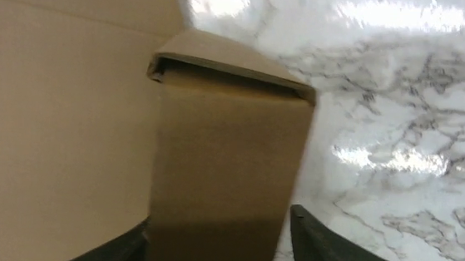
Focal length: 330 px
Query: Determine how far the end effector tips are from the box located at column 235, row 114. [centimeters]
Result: 7.1
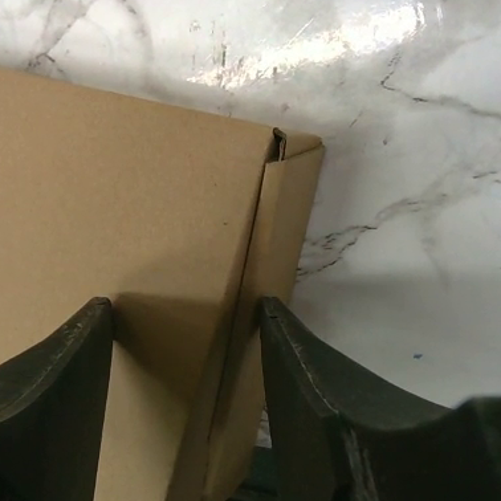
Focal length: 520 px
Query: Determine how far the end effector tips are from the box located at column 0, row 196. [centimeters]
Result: 7.5
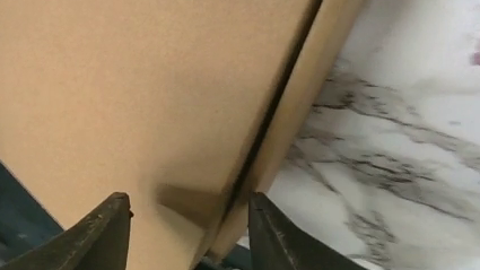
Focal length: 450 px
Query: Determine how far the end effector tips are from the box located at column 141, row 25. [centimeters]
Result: 6.0
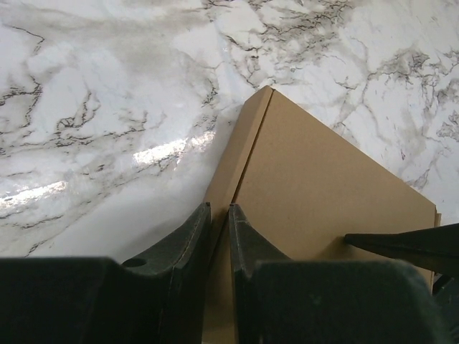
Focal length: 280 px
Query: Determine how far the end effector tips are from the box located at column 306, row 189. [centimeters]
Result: 6.3
